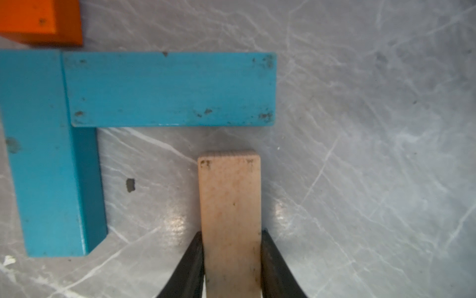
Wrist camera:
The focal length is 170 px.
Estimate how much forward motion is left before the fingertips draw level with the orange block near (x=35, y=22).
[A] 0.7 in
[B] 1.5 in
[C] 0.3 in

A

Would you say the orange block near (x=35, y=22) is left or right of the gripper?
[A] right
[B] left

B

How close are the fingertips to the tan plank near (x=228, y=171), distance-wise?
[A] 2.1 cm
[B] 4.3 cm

B

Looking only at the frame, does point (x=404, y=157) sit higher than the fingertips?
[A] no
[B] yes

B

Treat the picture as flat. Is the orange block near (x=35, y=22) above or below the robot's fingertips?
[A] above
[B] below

A

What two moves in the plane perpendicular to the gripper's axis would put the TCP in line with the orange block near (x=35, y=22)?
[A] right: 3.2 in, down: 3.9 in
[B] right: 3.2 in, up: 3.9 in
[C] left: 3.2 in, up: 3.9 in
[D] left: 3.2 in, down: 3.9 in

C

